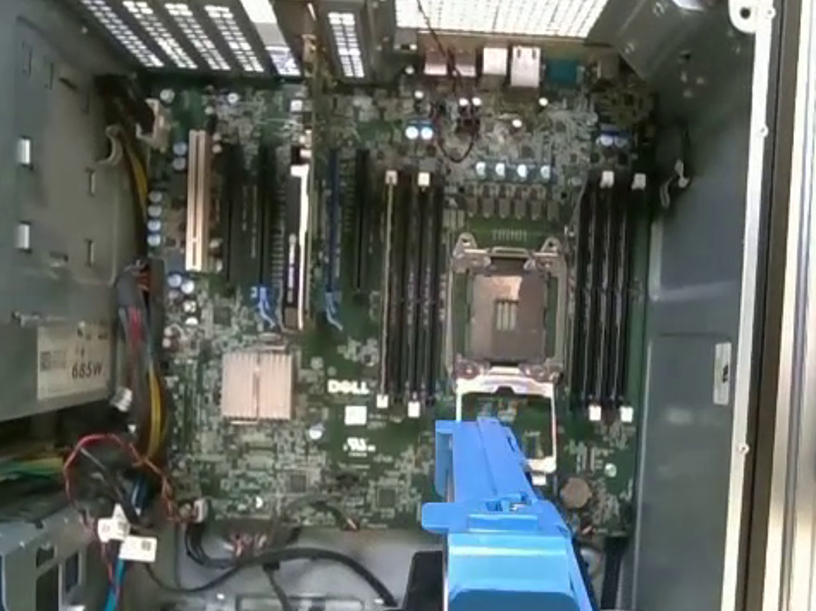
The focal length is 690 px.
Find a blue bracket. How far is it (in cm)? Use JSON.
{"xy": [513, 570], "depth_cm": 10.7}
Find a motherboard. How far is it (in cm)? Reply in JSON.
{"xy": [410, 253], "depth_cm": 44.1}
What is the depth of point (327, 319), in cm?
44.4
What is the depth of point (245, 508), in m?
0.448
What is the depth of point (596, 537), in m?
0.467
